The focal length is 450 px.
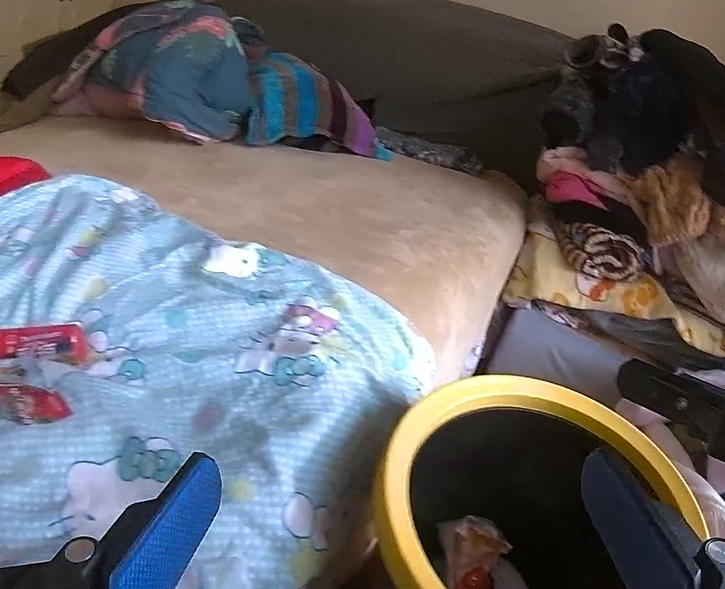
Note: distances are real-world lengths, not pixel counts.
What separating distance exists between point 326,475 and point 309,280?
240 millimetres

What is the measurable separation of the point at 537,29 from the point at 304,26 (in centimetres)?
92.3

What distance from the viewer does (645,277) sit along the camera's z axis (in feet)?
2.932

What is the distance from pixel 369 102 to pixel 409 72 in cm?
19.0

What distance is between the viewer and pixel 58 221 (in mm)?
467

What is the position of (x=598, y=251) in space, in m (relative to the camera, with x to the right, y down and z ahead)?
(0.524, -0.106, 0.898)

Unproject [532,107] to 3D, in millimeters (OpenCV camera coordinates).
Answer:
(566, -656, 1356)

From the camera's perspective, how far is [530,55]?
132.8cm

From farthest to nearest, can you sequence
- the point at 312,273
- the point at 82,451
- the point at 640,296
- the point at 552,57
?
the point at 552,57
the point at 640,296
the point at 312,273
the point at 82,451

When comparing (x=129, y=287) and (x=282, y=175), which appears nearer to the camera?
(x=129, y=287)

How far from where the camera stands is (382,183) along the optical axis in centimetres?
97.8

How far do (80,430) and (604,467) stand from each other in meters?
0.284

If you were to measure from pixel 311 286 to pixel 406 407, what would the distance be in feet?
0.537

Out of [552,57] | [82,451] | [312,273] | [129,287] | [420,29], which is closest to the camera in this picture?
[82,451]

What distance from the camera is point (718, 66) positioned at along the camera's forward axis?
2.275ft

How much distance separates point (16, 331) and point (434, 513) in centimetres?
42.6

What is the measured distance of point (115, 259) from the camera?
0.408m

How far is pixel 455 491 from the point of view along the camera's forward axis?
15.53 inches

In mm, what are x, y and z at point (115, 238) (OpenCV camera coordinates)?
(-272, -66, 434)

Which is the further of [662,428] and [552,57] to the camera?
[552,57]

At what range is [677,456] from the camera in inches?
22.98

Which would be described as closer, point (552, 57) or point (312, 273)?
point (312, 273)

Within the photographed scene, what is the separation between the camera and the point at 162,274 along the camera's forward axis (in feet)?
1.357
